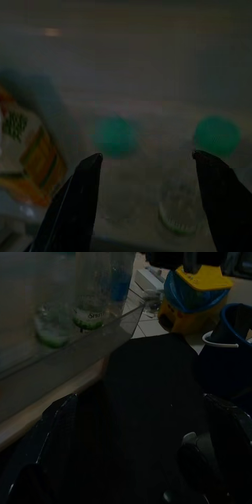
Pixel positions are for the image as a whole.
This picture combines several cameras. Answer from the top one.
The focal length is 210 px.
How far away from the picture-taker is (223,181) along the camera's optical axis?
0.08 meters

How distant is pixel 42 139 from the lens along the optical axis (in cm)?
26.1

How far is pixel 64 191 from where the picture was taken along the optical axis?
7.7 cm

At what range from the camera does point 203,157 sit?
0.10 metres

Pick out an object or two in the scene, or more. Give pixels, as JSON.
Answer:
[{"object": "frosted door shelf", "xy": [134, 158]}, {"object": "green-capped bottles", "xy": [216, 135]}]

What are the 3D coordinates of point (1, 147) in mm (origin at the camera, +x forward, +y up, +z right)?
(217, -22, -129)

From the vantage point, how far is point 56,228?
6.3 centimetres

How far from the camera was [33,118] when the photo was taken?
0.24 meters

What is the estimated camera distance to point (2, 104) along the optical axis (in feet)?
0.69

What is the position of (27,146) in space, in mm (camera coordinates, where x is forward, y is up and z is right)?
(245, -24, -115)

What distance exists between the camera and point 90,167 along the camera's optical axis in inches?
3.45
